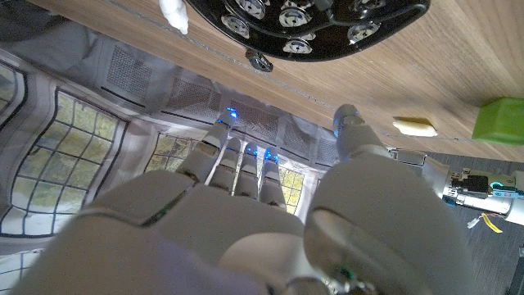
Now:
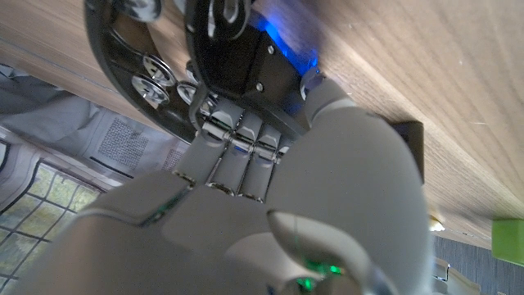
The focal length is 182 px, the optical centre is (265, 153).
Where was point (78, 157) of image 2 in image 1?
[90, 87]
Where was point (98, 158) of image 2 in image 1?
[108, 88]
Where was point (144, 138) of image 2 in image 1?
[147, 67]
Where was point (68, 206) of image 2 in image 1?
[93, 132]
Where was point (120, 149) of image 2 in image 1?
[127, 79]
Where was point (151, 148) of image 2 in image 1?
[156, 78]
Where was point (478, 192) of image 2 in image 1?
[467, 66]
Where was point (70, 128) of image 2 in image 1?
[75, 57]
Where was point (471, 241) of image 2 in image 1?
[462, 149]
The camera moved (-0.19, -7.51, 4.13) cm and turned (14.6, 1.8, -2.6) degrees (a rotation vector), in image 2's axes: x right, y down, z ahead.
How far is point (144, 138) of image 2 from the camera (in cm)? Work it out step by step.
Same point in image 1: (147, 67)
Lens distortion: small, but non-square pixels can throw off triangulation
Depth ≈ 59.5 cm
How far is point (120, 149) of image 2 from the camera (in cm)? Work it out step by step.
Same point in image 1: (127, 79)
Lens distortion: small, but non-square pixels can throw off triangulation
Depth ≈ 56.6 cm
